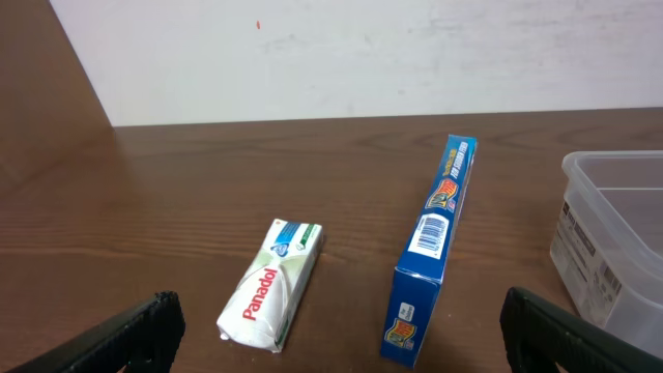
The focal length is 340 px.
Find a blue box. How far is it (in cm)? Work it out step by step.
Location: (422, 263)
Edge pixels: (407, 243), (448, 254)
Size in the image = √((448 − 407)² + (254 − 243)²) = 42 px
Actual size ≈ 2.3 cm
Distance from the camera = focal length × actual size ÷ size in the image = 340 × 2.3 ÷ 42 = 18.6 cm
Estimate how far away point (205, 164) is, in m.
0.524
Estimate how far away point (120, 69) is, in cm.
60.4
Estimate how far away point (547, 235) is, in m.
0.333
